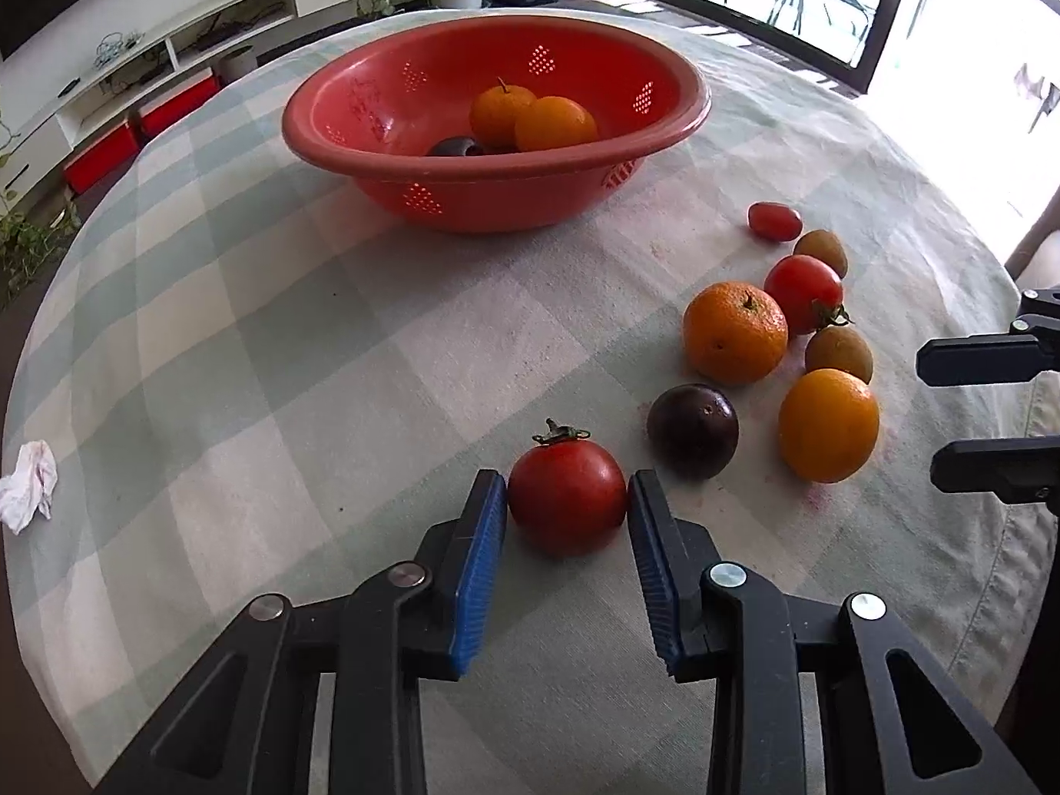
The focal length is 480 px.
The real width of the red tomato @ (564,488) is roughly 3.0 centimetres.
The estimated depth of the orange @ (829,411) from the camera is 12.8 centimetres.
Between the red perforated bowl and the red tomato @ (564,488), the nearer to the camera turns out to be the red tomato.
